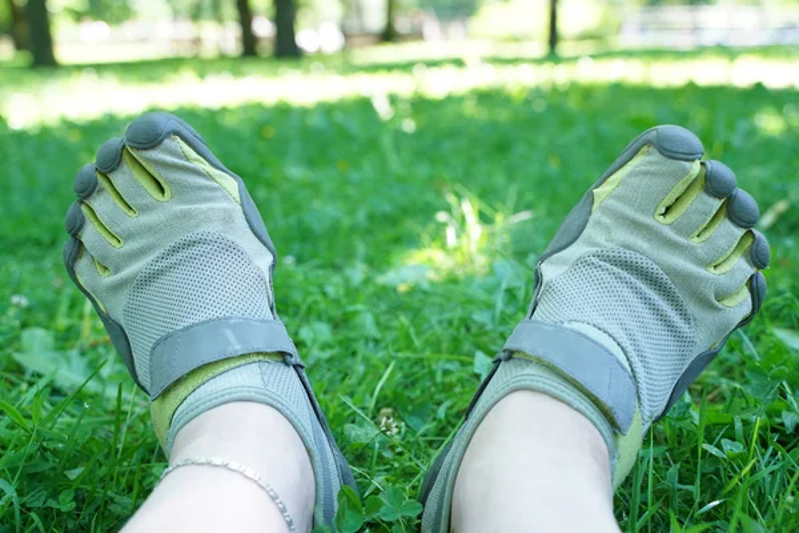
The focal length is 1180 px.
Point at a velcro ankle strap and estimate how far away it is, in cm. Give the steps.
Position in the image: (215, 347)
Endpoints: (151, 363), (285, 331)
Size in the image = √((285 - 151)² + (363 - 331)²) = 138 px
True size ≈ 6.1 cm
Depth = focal length · true size / size in the image = 1180 · 6.1 / 138 = 52.2 cm
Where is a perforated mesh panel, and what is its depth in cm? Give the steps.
Position in the image: (627, 317)
Endpoints: (574, 263), (682, 371)
Size in the image = √((682 - 574)² + (371 - 263)²) = 153 px
True size ≈ 7.0 cm
Depth = focal length · true size / size in the image = 1180 · 7.0 / 153 = 54.0 cm
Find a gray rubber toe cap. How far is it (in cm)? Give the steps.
Position in the image: (156, 129)
Endpoints: (125, 133), (193, 128)
Size in the image = √((193 - 125)² + (133 - 128)²) = 68 px
True size ≈ 3.4 cm
Depth = focal length · true size / size in the image = 1180 · 3.4 / 68 = 59.0 cm
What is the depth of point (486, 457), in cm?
47.3
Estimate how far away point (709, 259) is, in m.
0.570
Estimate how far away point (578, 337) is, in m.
0.511
